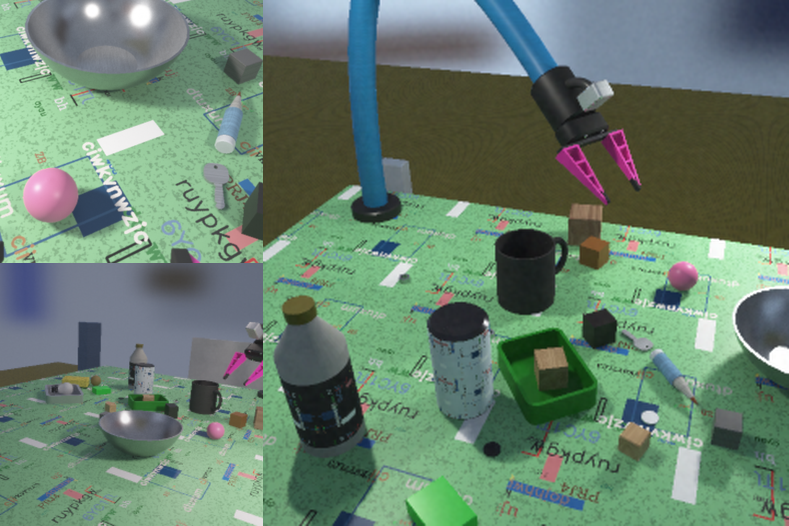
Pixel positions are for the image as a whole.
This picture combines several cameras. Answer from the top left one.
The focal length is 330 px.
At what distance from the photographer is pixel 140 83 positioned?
1.148 ft

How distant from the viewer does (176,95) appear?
0.388 metres

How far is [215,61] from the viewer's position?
0.440 m

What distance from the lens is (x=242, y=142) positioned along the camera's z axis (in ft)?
1.139

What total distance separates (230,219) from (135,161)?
0.097 metres

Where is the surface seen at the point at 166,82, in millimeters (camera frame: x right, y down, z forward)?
(42, -59, 403)

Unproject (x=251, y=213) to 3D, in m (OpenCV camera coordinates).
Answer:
(0.094, 0.064, 0.264)

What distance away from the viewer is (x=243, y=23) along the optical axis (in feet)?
1.680

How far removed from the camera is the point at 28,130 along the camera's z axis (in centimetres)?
33.4

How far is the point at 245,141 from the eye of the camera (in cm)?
34.8

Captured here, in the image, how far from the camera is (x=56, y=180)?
248 mm

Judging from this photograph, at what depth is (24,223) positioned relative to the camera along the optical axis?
10.53 inches

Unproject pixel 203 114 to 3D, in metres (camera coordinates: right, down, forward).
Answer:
(0.079, -0.018, 0.370)
